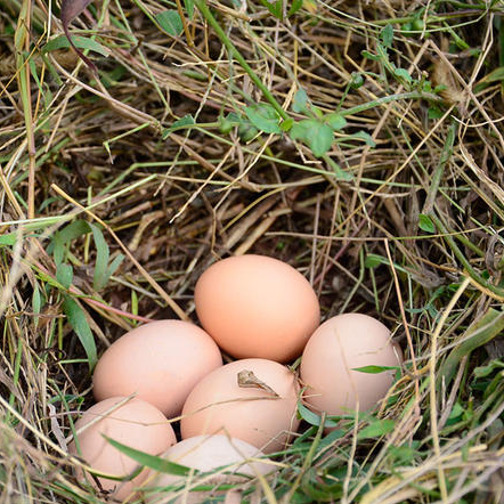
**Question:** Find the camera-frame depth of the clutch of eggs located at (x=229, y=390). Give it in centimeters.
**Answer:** roughly 44.9 centimeters

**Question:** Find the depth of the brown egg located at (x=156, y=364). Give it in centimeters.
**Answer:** roughly 47.0 centimeters

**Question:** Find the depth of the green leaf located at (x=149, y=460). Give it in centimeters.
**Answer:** roughly 38.3 centimeters

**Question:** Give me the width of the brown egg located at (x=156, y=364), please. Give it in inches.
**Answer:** roughly 1.7 inches

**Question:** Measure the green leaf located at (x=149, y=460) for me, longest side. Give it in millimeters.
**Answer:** roughly 34 millimeters

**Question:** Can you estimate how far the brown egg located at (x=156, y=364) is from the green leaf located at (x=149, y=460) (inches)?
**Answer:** roughly 3.6 inches

